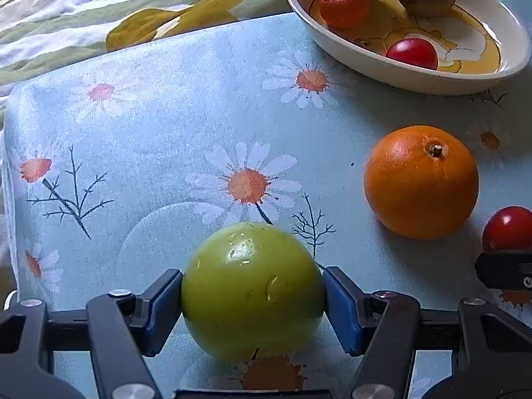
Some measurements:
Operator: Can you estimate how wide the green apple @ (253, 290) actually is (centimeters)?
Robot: roughly 4.7cm
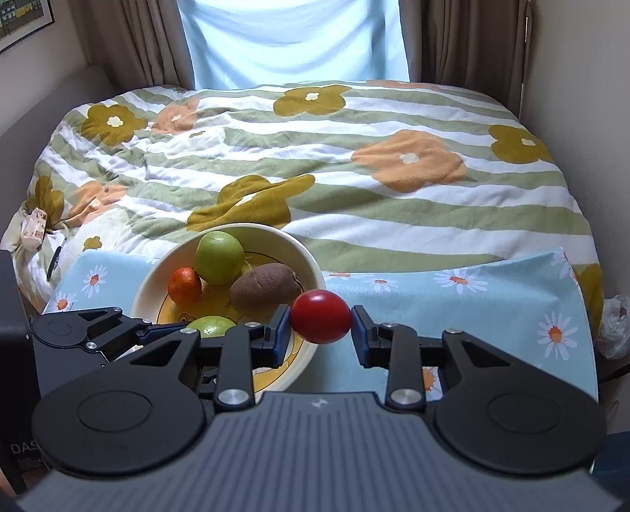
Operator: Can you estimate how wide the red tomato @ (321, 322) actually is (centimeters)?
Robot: roughly 2.9cm
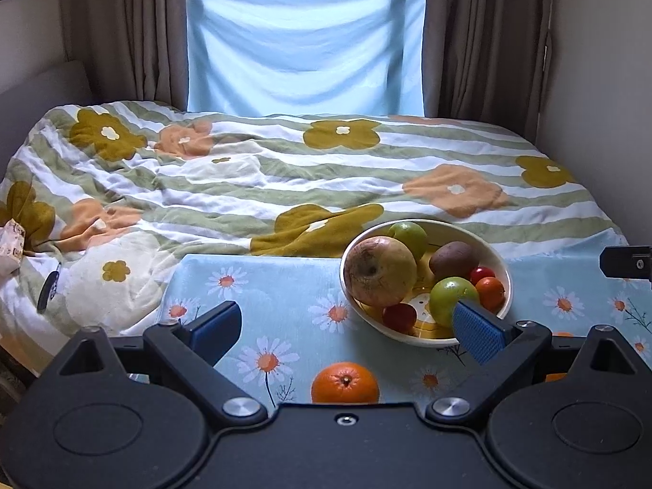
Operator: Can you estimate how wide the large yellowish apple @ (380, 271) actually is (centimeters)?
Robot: roughly 7.1cm
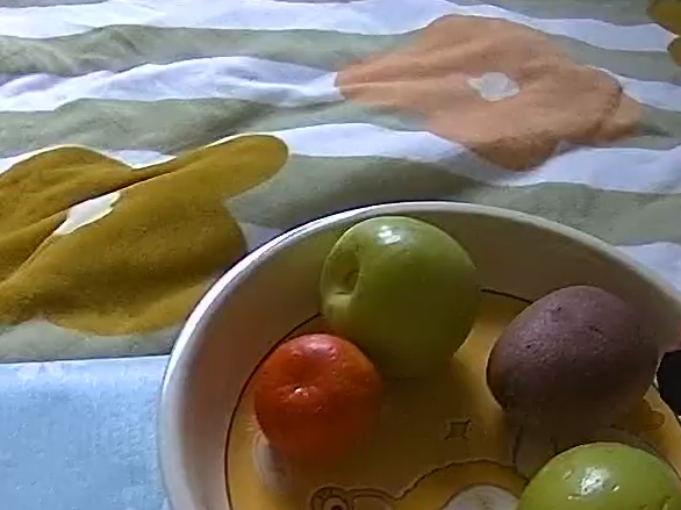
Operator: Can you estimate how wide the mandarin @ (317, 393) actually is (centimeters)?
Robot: roughly 3.9cm
